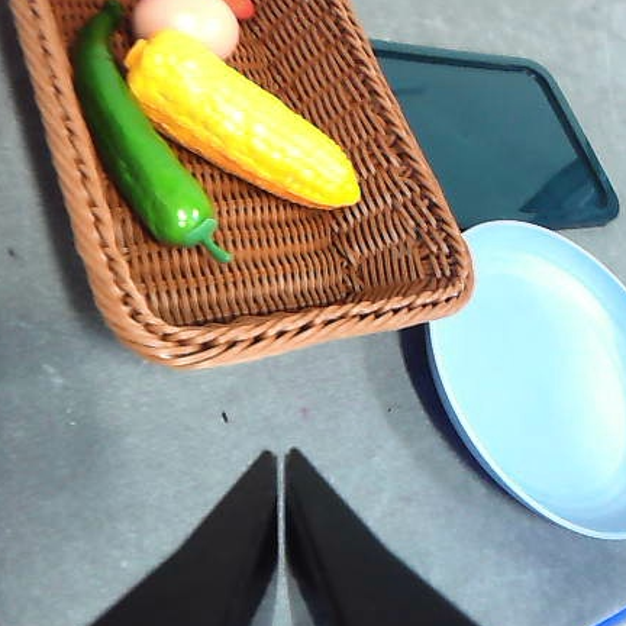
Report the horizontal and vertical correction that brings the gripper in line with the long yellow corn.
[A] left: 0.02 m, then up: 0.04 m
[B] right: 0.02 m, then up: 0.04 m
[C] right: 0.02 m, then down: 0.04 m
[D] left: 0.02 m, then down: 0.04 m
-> A
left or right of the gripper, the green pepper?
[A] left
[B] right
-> A
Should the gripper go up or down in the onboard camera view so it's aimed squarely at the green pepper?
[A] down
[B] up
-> B
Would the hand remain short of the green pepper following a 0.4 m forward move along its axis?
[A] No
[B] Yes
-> A
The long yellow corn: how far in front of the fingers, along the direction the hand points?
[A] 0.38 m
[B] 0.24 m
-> B
